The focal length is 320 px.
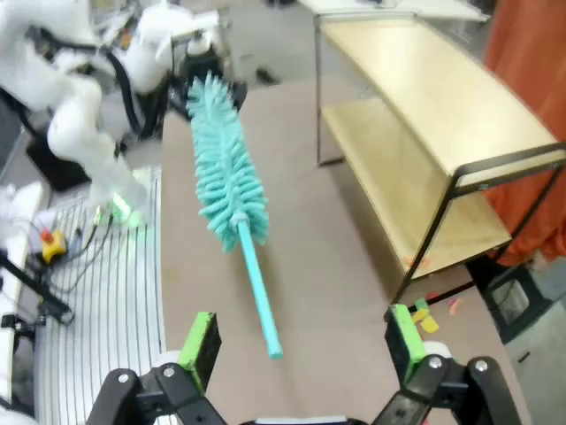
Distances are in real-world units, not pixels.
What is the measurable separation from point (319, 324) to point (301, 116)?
1.926 feet

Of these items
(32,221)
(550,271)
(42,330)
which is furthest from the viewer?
(550,271)

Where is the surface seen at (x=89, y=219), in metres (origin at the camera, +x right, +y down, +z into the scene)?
(-0.617, -0.002, 0.898)

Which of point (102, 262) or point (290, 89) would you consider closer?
point (102, 262)

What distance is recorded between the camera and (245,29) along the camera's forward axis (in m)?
3.534

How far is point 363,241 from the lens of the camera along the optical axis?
0.621 m

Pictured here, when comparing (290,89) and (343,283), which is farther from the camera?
(290,89)

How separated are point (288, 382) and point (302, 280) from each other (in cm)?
19.2

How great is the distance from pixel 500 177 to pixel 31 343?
1102 millimetres

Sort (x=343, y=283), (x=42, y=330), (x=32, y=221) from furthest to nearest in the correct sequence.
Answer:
(x=32, y=221), (x=42, y=330), (x=343, y=283)

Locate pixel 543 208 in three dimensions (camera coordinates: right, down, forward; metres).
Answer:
(0.555, -0.024, 0.511)

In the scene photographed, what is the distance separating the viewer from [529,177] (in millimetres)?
510

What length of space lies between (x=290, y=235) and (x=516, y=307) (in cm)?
129.9

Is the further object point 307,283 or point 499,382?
point 307,283

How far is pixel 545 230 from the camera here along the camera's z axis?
0.531 m

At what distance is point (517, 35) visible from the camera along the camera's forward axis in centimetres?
41.9

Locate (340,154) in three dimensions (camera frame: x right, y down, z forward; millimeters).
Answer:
(145, -161, 768)

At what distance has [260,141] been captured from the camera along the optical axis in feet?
2.716

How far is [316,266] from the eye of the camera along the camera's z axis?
59.9 cm

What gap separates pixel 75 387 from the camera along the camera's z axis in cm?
60.2

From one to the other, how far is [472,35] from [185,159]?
4.214 meters

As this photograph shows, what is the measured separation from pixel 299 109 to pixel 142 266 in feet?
2.059

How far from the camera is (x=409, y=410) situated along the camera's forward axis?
0.249 feet
